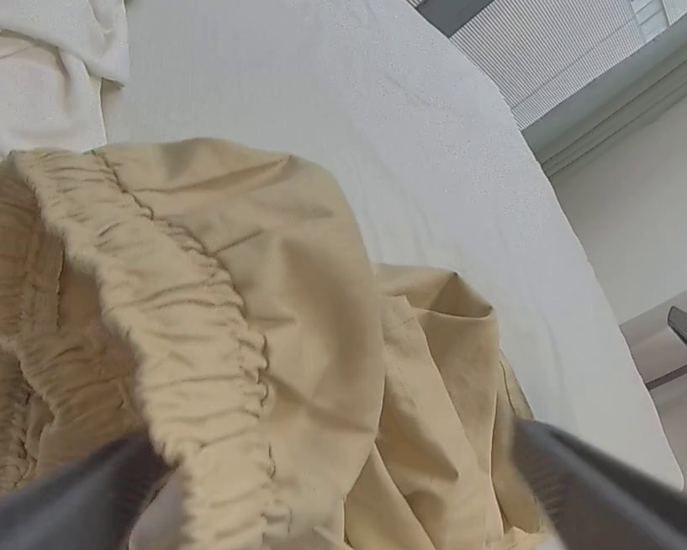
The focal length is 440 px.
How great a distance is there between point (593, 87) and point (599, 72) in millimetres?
118

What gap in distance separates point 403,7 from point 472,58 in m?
0.596

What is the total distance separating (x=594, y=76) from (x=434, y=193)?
162.4 cm

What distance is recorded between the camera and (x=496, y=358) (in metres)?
0.257

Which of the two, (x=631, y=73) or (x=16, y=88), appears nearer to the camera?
(x=16, y=88)

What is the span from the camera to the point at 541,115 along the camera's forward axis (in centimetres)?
174.3

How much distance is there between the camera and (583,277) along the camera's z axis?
3.130ft

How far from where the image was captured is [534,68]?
152.9 centimetres

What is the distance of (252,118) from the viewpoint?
310 millimetres

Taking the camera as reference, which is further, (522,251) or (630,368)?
(630,368)

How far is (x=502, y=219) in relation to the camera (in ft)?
2.138

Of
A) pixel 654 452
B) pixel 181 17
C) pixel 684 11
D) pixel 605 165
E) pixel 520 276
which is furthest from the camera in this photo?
pixel 605 165

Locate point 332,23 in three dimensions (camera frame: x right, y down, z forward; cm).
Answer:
(-1.3, -33.8, 52.8)

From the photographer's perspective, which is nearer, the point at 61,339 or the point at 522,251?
the point at 61,339

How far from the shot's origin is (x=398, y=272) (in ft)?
0.902

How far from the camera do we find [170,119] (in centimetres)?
24.8

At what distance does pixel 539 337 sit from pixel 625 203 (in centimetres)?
166.9

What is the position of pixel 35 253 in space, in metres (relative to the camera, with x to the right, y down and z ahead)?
(-0.113, -0.005, 0.139)

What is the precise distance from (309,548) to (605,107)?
1953 mm

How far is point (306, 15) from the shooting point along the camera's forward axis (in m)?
0.478

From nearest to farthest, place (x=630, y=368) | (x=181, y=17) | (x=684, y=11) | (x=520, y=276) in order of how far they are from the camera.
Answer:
(x=181, y=17) → (x=520, y=276) → (x=630, y=368) → (x=684, y=11)

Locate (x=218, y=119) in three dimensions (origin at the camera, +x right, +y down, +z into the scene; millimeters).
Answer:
(-87, -106, 281)
